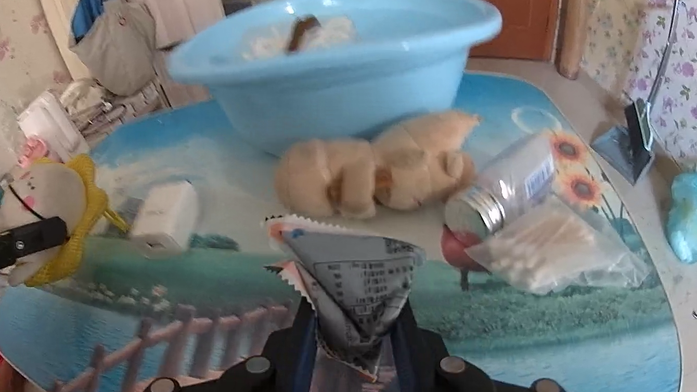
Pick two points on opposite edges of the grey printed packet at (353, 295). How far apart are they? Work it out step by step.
Physical size ≈ 4.3 cm
Edges: (277, 264), (398, 314)
Apparent size = √((398 - 277)² + (314 - 264)²) = 131 px
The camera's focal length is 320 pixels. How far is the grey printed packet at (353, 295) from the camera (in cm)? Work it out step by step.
Distance = focal length · physical size / apparent size = 320 · 4.3 / 131 = 10.5 cm
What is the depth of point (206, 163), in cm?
25.1
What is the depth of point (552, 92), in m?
1.287
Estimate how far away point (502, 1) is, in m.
1.272
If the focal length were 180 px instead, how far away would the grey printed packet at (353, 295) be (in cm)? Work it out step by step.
Distance = focal length · physical size / apparent size = 180 · 4.3 / 131 = 5.9 cm
